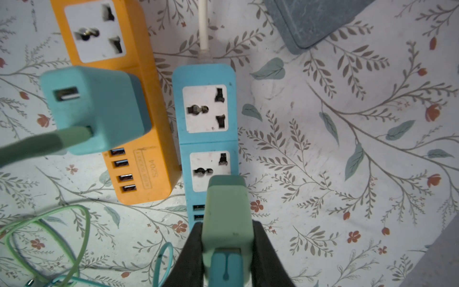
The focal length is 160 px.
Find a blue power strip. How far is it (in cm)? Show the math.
Pixel: (203, 84)
Opposite edges: (180, 148), (237, 142)
Size in the image = √((237 - 180)² + (148 - 142)²) = 57 px
Real size ≈ 4.8 cm
Distance from the camera = focal length · real size / size in the image = 160 · 4.8 / 57 = 13.5 cm
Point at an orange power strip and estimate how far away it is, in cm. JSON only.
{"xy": [144, 176], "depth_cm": 13.9}
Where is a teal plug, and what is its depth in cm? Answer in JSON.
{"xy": [96, 99], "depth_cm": 7.9}
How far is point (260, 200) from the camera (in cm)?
18.1
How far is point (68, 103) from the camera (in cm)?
7.8
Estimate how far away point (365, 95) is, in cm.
15.9
